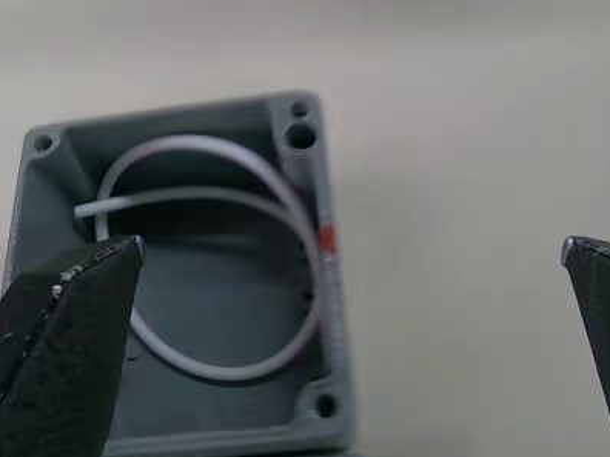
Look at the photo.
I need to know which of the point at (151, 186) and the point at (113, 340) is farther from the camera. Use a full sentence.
When the point at (151, 186) and the point at (113, 340) are compared by camera distance, the farther is the point at (151, 186).
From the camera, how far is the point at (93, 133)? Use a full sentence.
The distance from the camera to the point at (93, 133) comes out to 151 millimetres.
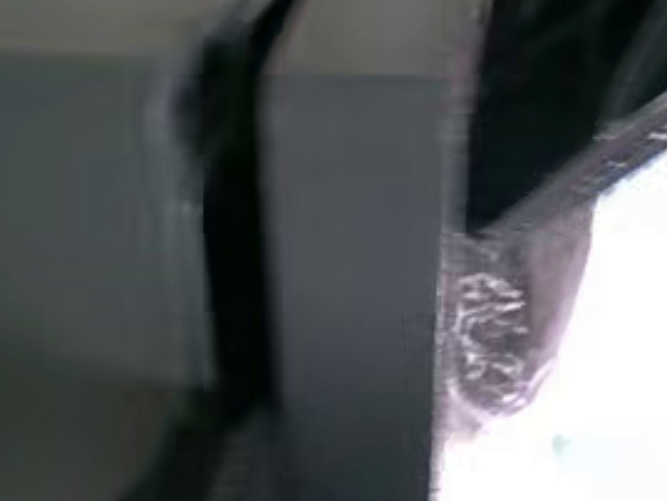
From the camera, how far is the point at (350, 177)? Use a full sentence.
The distance from the camera to the point at (350, 177) comes out to 78 millimetres.
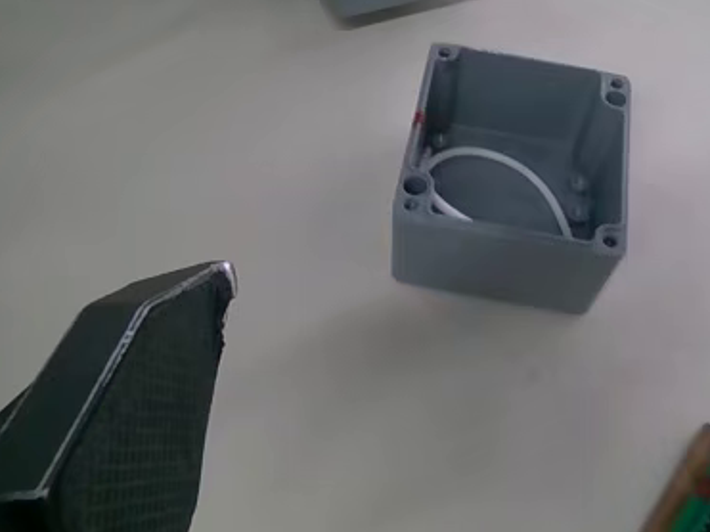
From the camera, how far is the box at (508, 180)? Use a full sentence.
The distance from the camera to the box at (508, 180) comes out to 264 millimetres.
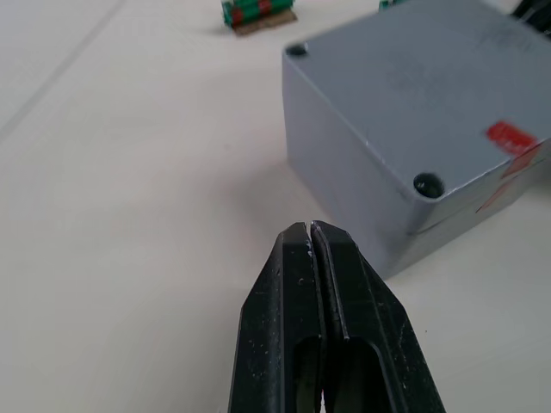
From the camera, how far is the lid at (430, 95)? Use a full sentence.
The distance from the camera to the lid at (430, 95) comes out to 103 millimetres.
